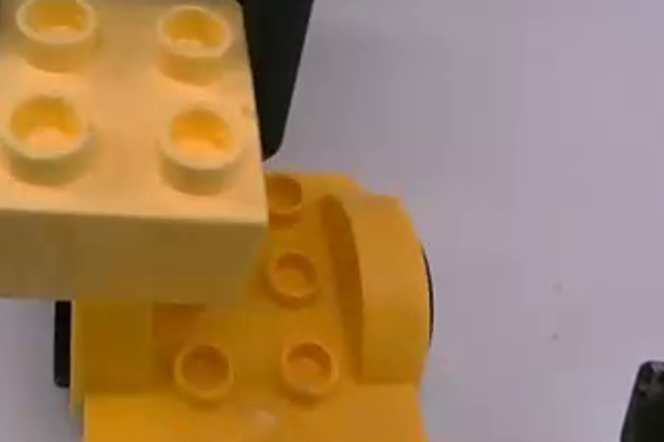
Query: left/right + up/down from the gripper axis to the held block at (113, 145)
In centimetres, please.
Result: 1.5 to the left, 3.3 up
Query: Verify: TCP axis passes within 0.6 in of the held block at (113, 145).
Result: No
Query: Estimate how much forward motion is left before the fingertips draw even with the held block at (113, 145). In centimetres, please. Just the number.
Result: 0.7
